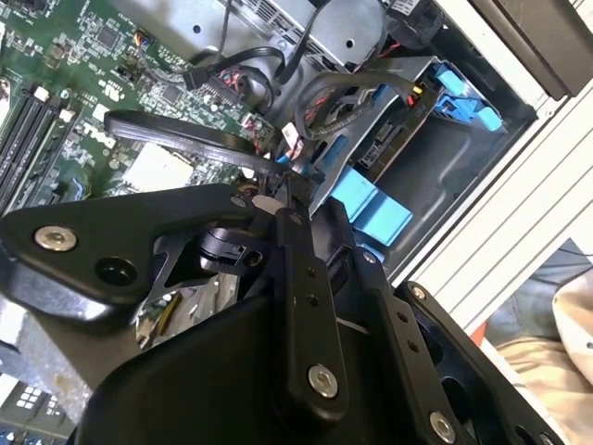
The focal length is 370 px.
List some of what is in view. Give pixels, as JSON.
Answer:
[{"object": "flat black wire", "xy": [175, 134]}]

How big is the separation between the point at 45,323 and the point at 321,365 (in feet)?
0.16

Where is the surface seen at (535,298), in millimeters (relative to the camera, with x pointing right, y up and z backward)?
(469, -149, -710)

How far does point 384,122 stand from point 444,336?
141mm

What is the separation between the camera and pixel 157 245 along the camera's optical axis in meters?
0.08

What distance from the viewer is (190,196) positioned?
0.329 feet

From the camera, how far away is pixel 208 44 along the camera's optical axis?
11.86 inches

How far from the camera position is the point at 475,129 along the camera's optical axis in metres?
0.24

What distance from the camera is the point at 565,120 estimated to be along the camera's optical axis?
0.39 metres

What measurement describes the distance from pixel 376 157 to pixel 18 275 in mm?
184

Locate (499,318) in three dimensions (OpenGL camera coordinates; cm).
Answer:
(38.6, -18.2, -68.6)

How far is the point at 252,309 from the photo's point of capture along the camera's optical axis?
8.3cm

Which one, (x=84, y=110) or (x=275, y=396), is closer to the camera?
(x=275, y=396)

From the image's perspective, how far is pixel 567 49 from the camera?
0.19 m

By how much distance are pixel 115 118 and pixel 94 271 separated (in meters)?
0.10

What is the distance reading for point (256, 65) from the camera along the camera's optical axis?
0.30 meters

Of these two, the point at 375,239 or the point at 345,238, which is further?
the point at 375,239

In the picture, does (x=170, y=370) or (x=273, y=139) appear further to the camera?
(x=273, y=139)
